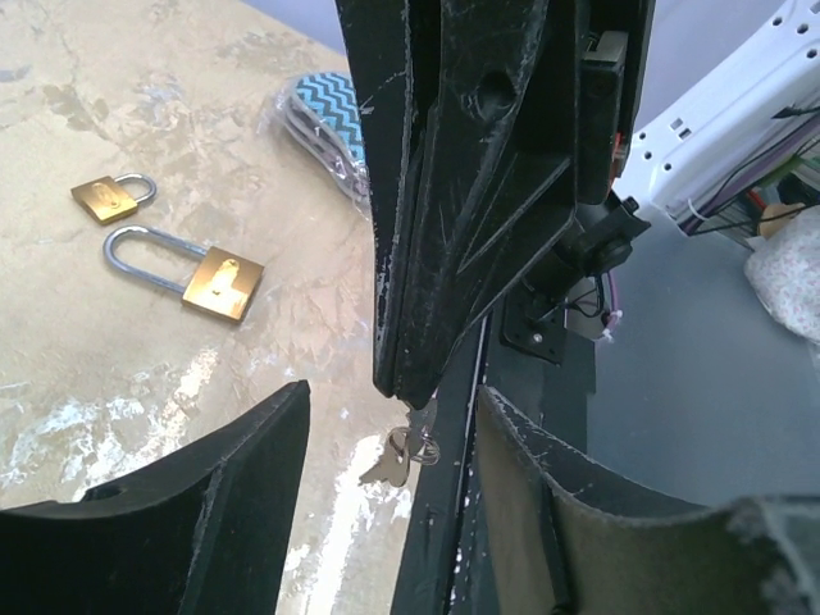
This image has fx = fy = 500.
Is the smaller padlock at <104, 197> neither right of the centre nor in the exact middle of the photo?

Yes.

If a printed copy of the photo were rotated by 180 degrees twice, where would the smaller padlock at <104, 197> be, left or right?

Left.

